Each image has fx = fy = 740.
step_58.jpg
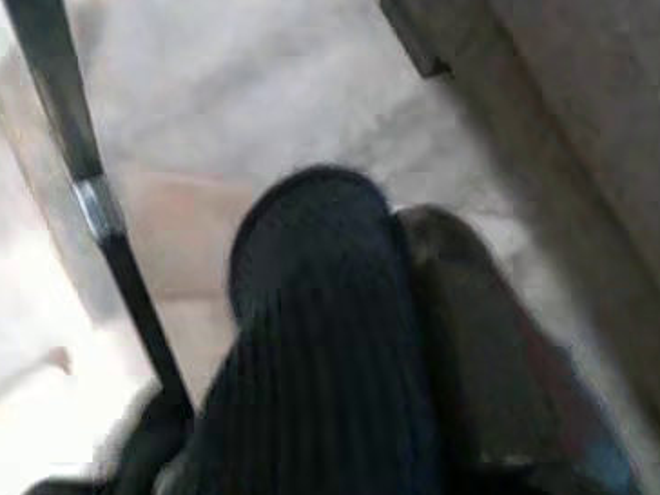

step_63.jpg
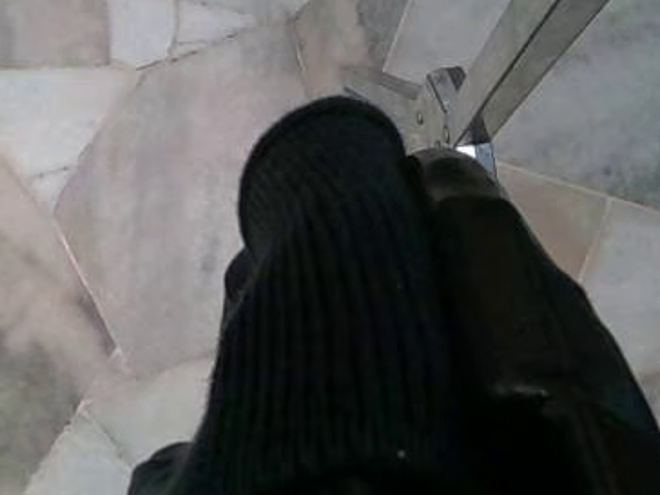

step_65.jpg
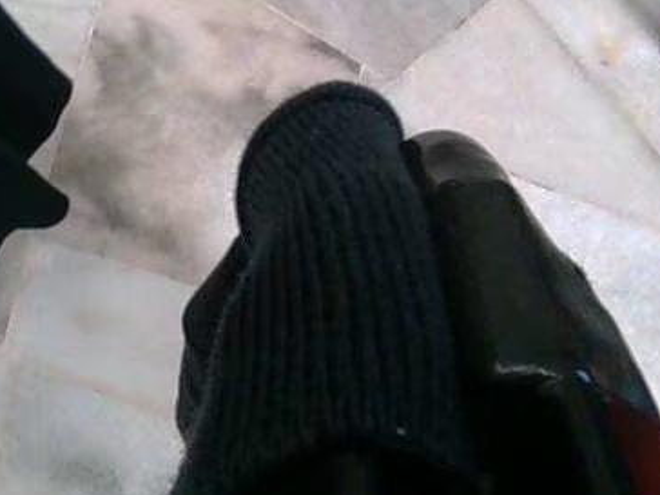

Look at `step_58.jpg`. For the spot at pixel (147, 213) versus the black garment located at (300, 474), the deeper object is the spot at pixel (147, 213).
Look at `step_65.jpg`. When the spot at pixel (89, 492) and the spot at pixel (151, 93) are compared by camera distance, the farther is the spot at pixel (151, 93).
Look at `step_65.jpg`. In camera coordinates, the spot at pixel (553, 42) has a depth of 31.8 inches.
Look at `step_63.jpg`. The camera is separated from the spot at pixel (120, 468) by 26.0 inches.
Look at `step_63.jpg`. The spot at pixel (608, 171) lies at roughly 29.7 inches from the camera.
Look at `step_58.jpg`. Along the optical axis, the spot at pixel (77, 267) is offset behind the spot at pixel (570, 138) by 6.4 inches.
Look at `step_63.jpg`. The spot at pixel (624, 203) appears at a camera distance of 29.3 inches.
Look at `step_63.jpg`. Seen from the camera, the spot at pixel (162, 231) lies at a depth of 28.5 inches.
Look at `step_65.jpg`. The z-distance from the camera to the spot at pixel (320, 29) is 31.9 inches.
